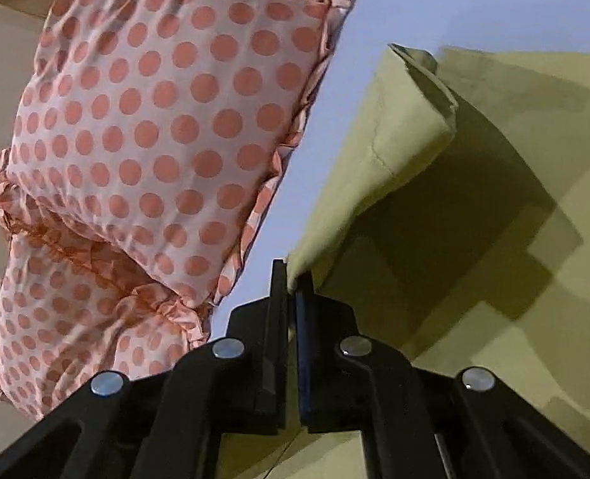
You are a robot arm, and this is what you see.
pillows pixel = 178,115
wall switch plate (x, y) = not visible
